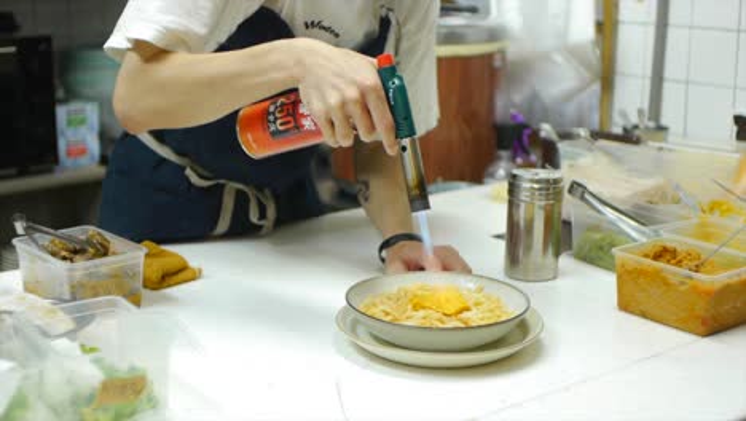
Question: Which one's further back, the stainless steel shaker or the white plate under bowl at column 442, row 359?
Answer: stainless steel shaker

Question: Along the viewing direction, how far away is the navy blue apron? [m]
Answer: 1.96

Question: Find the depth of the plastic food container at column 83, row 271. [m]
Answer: 1.66

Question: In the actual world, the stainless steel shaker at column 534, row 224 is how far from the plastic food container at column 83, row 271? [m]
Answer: 0.57

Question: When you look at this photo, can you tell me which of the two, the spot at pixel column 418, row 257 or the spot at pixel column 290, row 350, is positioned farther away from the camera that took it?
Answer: spot at pixel column 418, row 257

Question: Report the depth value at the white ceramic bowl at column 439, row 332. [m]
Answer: 1.51

